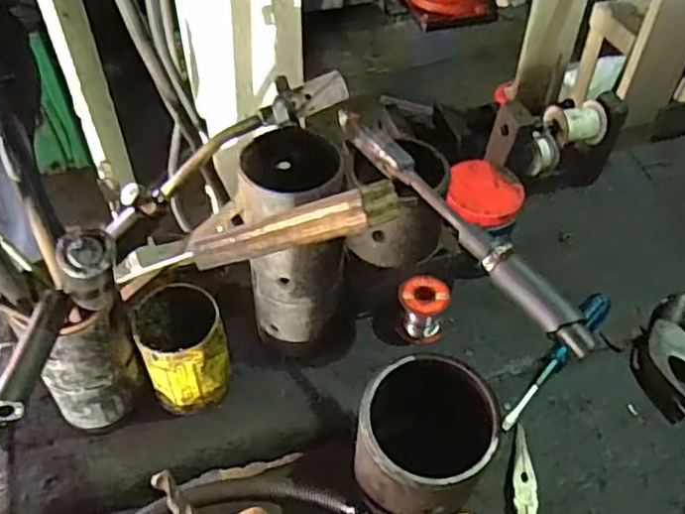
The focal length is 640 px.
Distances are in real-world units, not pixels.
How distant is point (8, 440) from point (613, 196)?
0.724 metres

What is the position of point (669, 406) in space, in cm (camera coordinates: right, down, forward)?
(33.0, 15.1, 62.1)

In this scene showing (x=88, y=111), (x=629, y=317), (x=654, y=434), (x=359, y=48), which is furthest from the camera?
(x=359, y=48)

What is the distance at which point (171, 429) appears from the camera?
59.5 centimetres

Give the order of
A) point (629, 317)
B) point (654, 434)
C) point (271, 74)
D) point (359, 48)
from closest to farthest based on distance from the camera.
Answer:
1. point (654, 434)
2. point (629, 317)
3. point (271, 74)
4. point (359, 48)

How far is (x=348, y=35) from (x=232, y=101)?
1387 mm

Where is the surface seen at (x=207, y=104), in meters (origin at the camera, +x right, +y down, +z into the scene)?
(-0.159, -0.180, 0.764)

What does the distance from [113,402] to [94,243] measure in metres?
0.271

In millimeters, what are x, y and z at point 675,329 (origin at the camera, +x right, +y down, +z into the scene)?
(345, 75, 637)

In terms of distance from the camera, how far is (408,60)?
201.7 centimetres

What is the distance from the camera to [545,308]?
432 millimetres

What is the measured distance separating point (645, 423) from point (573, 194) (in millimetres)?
297

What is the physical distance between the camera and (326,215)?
1.038 feet

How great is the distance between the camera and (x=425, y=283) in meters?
0.655

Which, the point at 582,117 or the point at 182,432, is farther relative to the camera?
the point at 582,117

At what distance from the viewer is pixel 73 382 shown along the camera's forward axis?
53.8 centimetres

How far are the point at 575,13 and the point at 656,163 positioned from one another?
0.374 m

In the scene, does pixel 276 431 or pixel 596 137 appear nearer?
pixel 276 431

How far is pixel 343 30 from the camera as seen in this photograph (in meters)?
2.031

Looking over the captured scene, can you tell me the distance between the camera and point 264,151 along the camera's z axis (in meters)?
0.584

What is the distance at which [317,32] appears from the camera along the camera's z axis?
204.9 cm

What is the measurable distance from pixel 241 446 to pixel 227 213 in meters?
0.224

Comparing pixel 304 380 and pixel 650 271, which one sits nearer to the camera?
pixel 304 380
